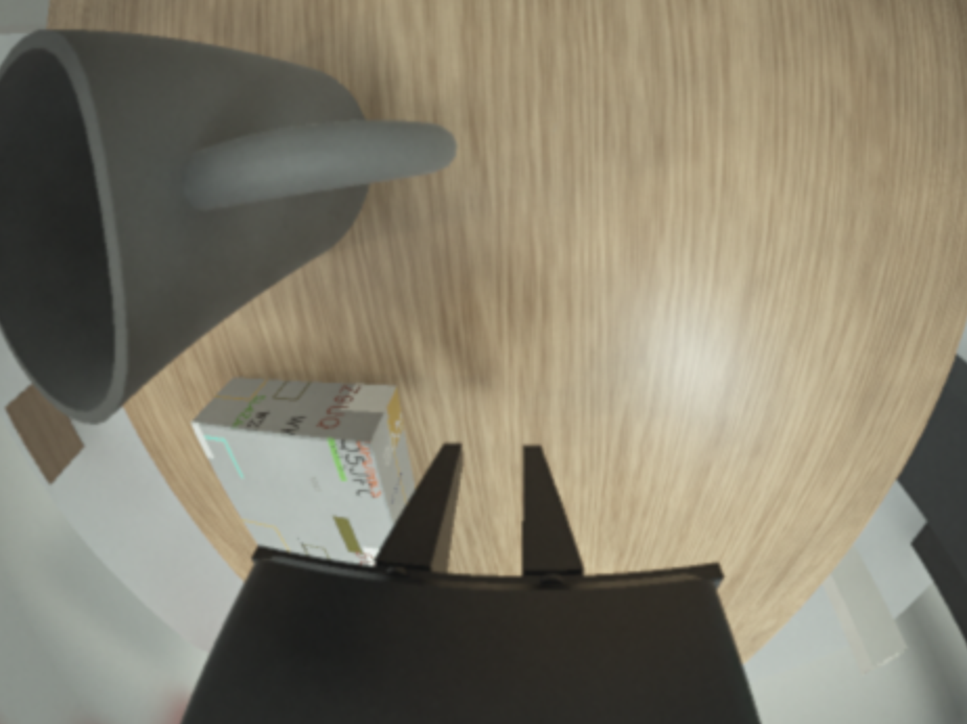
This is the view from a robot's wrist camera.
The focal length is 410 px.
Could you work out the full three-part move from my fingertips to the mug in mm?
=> left by 39 mm, up by 96 mm, back by 71 mm
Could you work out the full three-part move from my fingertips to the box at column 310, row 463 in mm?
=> left by 67 mm, down by 0 mm, back by 11 mm
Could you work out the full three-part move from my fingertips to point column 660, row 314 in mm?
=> right by 61 mm, up by 44 mm, forward by 22 mm
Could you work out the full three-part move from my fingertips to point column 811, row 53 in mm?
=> right by 114 mm, up by 152 mm, forward by 15 mm
